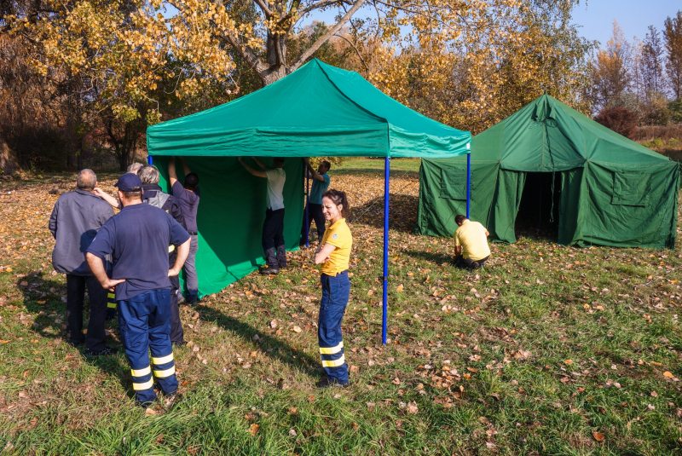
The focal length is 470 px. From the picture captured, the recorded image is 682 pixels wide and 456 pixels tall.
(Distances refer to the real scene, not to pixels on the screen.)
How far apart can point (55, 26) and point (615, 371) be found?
49.5 feet

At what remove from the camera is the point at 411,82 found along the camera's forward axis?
2514 centimetres

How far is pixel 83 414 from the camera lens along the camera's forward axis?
3.80 m

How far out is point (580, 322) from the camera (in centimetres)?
580

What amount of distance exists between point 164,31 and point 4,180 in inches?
518

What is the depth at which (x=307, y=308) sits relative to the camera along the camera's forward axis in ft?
20.7

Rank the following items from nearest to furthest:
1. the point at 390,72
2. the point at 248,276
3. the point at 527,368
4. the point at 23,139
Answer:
the point at 527,368 < the point at 248,276 < the point at 390,72 < the point at 23,139

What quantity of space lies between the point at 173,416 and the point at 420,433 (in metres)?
1.98

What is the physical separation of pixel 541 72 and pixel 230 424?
20079mm

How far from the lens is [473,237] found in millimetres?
7887

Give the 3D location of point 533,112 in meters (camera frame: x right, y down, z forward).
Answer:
(4.64, -2.78, 11.26)

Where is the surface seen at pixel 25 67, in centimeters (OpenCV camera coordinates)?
(-1111, -564, 1641)

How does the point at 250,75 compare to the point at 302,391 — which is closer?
the point at 302,391

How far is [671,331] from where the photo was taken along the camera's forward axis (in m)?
5.45

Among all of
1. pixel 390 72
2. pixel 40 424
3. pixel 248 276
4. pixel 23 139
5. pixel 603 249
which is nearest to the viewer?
pixel 40 424

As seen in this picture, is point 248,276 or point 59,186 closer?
point 248,276

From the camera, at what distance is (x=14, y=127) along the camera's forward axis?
20453mm

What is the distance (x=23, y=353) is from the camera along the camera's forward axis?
15.9 ft

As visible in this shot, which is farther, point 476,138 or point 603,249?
point 476,138

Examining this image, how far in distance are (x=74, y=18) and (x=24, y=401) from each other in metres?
11.2

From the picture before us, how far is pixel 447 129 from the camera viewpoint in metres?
6.95

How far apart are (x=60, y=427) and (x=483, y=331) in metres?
4.36

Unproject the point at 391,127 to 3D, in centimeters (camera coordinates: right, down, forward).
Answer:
(53, -105, 488)
